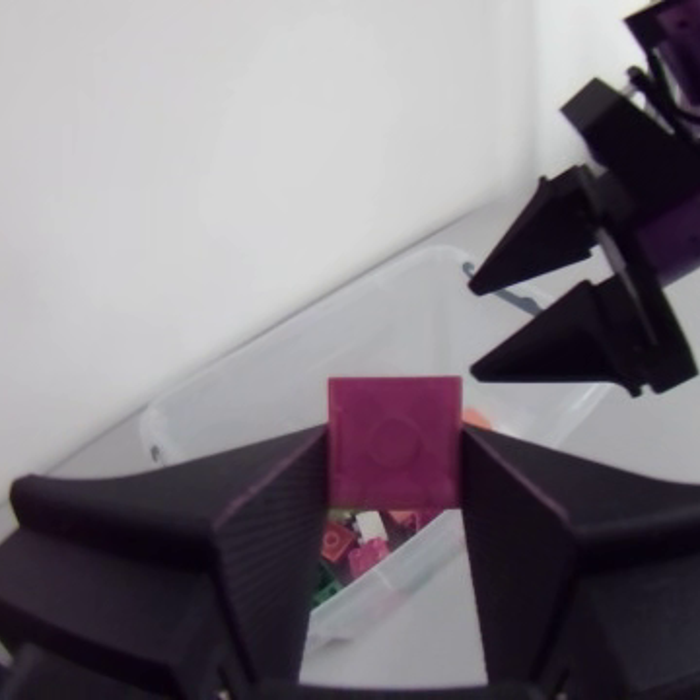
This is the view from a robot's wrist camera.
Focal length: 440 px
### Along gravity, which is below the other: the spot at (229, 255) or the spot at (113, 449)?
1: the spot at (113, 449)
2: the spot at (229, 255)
1

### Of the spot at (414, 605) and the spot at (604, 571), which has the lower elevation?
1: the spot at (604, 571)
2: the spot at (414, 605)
2

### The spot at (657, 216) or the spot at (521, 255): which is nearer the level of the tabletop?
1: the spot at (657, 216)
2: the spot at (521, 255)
2

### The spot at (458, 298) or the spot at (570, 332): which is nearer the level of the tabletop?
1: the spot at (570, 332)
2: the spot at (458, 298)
2

